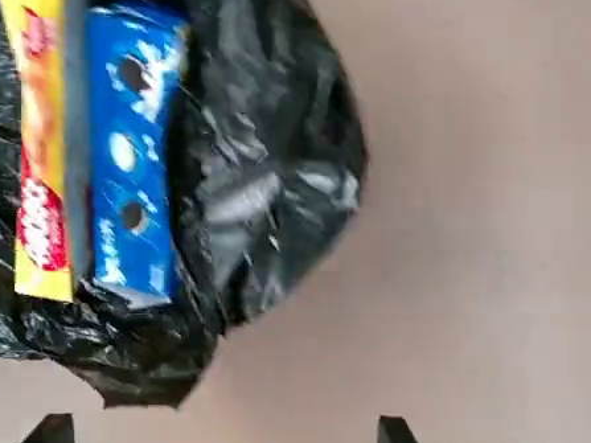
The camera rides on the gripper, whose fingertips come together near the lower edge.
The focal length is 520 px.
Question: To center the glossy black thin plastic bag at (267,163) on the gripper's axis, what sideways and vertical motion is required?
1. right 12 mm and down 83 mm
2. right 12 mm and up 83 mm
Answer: 2

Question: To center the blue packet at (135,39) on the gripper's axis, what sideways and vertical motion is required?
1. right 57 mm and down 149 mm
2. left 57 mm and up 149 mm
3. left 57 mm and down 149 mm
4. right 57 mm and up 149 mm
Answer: 2

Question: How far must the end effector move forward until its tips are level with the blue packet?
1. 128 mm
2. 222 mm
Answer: 1

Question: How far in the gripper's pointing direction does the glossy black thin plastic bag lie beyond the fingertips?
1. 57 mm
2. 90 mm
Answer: 2

